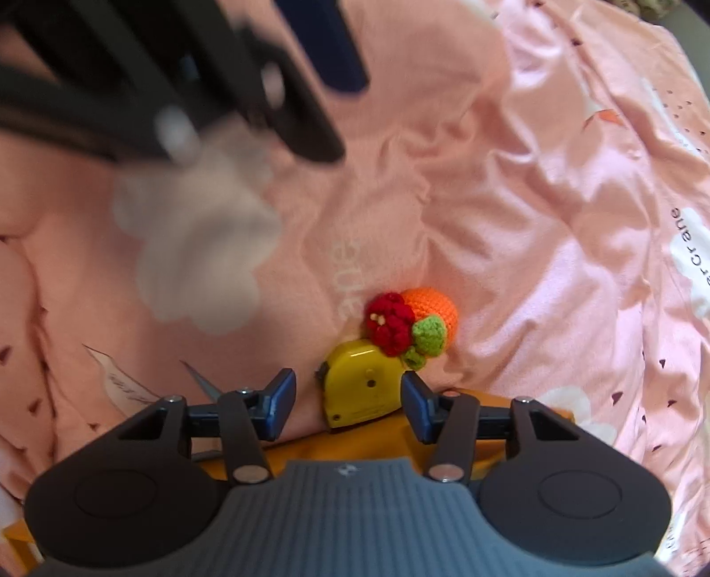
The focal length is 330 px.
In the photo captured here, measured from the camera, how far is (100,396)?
174mm

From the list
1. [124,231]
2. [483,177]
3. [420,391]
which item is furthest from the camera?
[483,177]

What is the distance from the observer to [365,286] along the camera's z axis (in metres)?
0.200

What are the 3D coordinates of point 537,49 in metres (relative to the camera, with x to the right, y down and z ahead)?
(0.156, -0.206, 0.182)

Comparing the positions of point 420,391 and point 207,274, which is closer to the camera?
point 420,391

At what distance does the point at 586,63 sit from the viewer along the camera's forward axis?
0.242 m

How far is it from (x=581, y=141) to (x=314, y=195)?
238 millimetres

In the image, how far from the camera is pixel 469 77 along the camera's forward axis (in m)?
0.179

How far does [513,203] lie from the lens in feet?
0.654

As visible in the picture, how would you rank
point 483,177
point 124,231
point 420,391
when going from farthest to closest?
point 483,177, point 124,231, point 420,391

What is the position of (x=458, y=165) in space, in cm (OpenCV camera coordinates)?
(7.5, -9.2, 20.7)

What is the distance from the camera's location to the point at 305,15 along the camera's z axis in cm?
7.5

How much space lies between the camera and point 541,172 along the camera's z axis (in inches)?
7.65

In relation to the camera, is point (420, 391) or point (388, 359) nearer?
point (420, 391)

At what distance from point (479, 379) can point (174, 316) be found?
20.2cm

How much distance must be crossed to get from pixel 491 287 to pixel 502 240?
1.26 inches

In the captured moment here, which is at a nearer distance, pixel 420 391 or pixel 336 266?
pixel 420 391

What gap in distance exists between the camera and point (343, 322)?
0.198 metres

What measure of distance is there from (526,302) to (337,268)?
12.9 centimetres

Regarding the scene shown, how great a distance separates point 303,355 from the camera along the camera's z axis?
0.640ft

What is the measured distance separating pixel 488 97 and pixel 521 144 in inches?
1.62

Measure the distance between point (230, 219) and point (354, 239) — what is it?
0.076m

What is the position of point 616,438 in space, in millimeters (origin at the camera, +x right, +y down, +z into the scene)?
(218, 113, 187)
